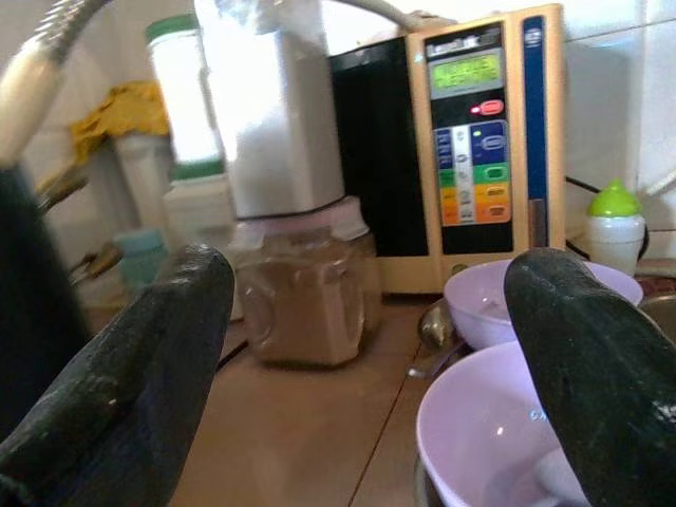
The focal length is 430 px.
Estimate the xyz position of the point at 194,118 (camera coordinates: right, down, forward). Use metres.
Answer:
(-0.169, -0.156, 0.492)

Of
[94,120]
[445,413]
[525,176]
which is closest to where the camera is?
[445,413]

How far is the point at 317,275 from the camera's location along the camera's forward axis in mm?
364

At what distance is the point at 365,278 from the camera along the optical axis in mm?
399

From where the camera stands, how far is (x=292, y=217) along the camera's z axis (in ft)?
1.167

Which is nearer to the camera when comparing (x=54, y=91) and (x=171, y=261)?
(x=171, y=261)

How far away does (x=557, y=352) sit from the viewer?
77mm

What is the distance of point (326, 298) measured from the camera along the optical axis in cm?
36.8

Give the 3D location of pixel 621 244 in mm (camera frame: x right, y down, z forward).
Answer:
(297, -9, 446)

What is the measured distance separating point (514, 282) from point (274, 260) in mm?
290

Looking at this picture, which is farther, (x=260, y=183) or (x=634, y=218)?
(x=634, y=218)

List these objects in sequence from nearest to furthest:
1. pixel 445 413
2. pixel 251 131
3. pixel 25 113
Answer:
1. pixel 25 113
2. pixel 445 413
3. pixel 251 131

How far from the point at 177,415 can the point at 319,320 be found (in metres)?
0.307

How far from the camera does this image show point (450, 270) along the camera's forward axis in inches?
18.10

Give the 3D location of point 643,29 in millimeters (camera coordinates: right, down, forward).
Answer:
(342, -253, 478)

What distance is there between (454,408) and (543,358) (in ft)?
0.526

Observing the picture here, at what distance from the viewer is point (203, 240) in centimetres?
50.9

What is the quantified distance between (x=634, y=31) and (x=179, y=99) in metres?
0.528

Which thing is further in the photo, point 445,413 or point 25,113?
point 445,413

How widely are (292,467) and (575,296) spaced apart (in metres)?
0.262

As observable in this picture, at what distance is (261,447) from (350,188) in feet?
0.922

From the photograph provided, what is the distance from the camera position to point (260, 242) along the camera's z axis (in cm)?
36.7

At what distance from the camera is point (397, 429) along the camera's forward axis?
303 mm
